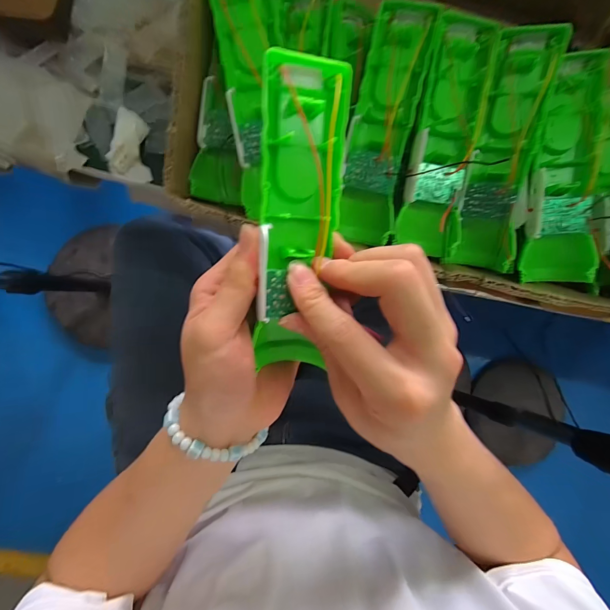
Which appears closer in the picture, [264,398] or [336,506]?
[264,398]

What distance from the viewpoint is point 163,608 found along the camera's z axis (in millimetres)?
263

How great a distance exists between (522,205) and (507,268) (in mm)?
50

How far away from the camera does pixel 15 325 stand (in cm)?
99.3

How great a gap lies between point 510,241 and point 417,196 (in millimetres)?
80

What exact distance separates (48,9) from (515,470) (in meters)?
1.449

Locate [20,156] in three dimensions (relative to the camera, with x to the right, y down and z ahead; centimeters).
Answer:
(-23.6, -12.3, 27.1)

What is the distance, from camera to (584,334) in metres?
0.877

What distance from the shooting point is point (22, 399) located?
1039mm

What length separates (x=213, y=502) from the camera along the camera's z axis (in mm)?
325

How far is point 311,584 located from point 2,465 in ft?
4.076

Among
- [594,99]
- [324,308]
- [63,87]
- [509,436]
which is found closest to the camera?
[324,308]

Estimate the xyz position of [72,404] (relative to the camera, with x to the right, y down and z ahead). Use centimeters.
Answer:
(-79.5, 33.9, 111.7)

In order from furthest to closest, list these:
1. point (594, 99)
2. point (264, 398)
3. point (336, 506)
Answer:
1. point (336, 506)
2. point (594, 99)
3. point (264, 398)

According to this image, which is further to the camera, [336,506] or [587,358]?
[587,358]

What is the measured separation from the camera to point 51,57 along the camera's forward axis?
0.843ft

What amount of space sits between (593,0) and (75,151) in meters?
0.399

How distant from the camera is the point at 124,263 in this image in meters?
0.612

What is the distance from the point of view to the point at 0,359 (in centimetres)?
99.0

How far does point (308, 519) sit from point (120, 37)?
17.44 inches

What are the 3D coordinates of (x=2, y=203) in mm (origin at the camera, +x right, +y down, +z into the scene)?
(-828, -277, 896)

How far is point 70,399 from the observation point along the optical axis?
1.114m
